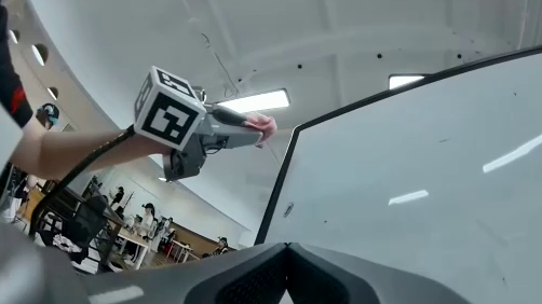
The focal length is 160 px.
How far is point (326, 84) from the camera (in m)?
2.134
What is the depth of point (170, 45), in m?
2.077
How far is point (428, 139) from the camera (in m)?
0.160
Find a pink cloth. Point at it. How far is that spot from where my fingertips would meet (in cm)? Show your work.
Where the fingertips would meet: at (277, 240), depth ≈ 10.7 cm
Pink cloth: at (256, 121), depth ≈ 27.2 cm
Forward = object depth − fingertip depth = 27.2 − 10.7 = 16.5 cm
Right of the fingertips ≈ -4.6 cm
Down from the fingertips ≈ -12.6 cm
Total distance = √(forward² + right² + down²) = √(16.5² + (-4.6)² + (-12.6)²) = 21.3 cm
